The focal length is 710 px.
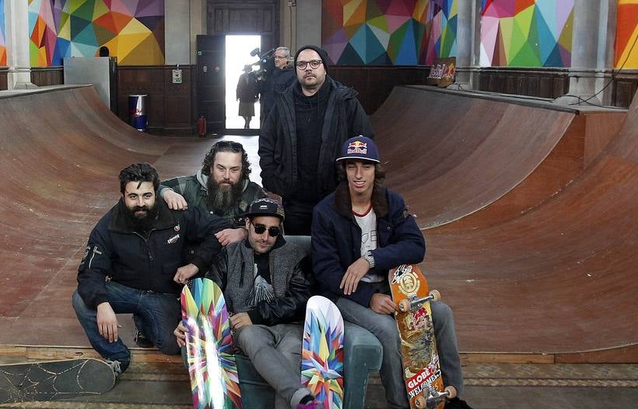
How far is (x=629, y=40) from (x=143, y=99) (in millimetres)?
9373

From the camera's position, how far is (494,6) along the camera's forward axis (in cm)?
966

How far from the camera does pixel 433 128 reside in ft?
30.2

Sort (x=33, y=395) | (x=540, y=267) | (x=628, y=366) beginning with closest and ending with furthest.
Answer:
1. (x=33, y=395)
2. (x=628, y=366)
3. (x=540, y=267)

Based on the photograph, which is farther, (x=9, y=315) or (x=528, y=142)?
(x=528, y=142)

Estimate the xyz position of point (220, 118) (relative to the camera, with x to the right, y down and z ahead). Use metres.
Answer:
(-1.98, -1.73, 14.01)

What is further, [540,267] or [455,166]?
[455,166]

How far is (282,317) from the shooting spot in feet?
9.15

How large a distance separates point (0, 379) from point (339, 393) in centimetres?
135

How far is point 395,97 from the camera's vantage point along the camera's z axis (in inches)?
492

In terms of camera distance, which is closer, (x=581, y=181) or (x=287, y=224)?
(x=287, y=224)

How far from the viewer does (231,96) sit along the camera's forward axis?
1970 cm

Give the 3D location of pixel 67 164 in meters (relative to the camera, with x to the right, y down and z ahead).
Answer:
(-2.83, -0.44, 7.71)

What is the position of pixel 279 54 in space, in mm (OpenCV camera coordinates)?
(-287, -1085, 5066)

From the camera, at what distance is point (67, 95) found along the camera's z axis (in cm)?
993

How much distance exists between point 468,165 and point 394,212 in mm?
4280

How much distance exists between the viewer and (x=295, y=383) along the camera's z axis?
242 centimetres

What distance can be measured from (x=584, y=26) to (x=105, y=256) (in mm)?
5373

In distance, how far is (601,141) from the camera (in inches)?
230

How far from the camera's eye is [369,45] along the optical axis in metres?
13.9

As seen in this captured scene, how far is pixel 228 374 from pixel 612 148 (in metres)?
3.94

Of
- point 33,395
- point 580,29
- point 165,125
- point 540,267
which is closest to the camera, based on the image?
point 33,395

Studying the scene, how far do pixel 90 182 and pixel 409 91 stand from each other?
6.17 metres
